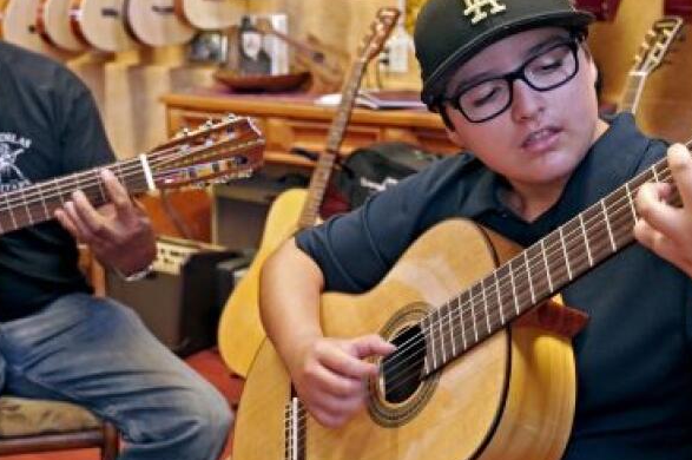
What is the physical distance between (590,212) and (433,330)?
29cm

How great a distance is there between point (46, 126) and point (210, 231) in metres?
1.82

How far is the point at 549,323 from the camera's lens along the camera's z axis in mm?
1105

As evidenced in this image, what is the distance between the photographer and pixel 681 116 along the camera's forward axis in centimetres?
294

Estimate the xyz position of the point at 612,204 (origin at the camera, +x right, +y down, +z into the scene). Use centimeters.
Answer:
(28, -3, 101)

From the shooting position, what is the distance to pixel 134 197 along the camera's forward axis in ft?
6.08

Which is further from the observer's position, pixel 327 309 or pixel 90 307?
pixel 90 307

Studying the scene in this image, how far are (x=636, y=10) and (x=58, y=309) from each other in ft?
6.47

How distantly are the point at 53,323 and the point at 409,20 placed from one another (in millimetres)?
1845

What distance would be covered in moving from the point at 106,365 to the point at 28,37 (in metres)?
2.87

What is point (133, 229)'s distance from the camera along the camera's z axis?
1808 mm

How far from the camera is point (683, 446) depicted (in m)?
1.09

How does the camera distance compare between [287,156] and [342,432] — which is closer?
[342,432]

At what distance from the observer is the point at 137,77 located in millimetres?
4425

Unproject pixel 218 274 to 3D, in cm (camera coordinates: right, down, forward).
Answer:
(-43, 15, 328)

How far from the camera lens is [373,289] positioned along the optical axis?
145cm

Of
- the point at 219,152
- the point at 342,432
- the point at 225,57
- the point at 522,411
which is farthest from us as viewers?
the point at 225,57

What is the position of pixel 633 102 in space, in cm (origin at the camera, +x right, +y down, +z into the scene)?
(74, -33, 245)

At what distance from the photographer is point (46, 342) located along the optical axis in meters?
1.96

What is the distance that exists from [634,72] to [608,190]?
1440 mm

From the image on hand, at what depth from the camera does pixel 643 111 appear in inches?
119

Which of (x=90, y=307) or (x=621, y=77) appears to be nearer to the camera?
(x=90, y=307)

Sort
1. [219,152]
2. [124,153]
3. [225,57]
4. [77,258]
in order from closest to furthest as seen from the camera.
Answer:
1. [219,152]
2. [77,258]
3. [225,57]
4. [124,153]
